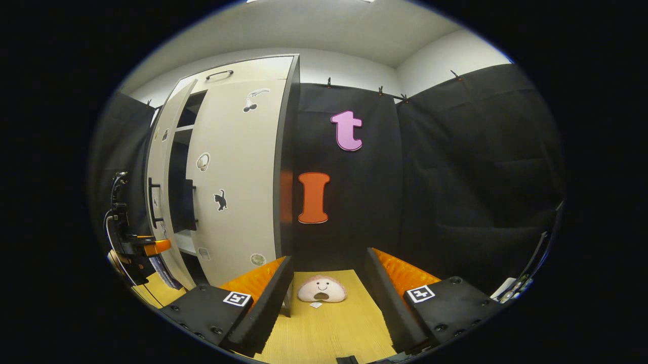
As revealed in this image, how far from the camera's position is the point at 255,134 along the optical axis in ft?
1.226

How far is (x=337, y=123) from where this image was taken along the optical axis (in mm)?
934

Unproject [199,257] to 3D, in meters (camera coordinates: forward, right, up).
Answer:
(0.337, -0.382, -0.248)

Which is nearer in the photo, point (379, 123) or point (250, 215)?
point (250, 215)

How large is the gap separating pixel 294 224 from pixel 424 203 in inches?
30.62

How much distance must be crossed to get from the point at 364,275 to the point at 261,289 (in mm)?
1087

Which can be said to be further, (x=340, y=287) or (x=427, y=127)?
(x=427, y=127)

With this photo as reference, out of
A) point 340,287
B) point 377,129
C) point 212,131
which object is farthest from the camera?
point 377,129

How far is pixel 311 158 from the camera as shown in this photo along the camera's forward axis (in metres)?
0.910

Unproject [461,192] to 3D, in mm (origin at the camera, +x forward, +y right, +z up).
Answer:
(614, 709, -39)

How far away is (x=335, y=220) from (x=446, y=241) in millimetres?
679

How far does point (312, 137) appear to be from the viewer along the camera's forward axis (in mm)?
914

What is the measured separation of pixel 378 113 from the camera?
3.212ft

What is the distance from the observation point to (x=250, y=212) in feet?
1.221

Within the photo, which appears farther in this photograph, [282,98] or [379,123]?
[379,123]

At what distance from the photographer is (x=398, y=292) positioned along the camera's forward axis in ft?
0.233

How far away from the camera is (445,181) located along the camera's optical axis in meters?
0.707

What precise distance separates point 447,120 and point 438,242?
79.3cm

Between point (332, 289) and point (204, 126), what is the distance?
33.27 inches

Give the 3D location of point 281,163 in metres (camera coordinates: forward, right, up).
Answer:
(0.397, -0.108, 0.064)

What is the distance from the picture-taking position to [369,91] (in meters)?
0.981

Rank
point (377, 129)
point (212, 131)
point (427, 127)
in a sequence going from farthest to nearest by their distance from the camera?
point (377, 129)
point (427, 127)
point (212, 131)

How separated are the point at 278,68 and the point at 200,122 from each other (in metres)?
0.316
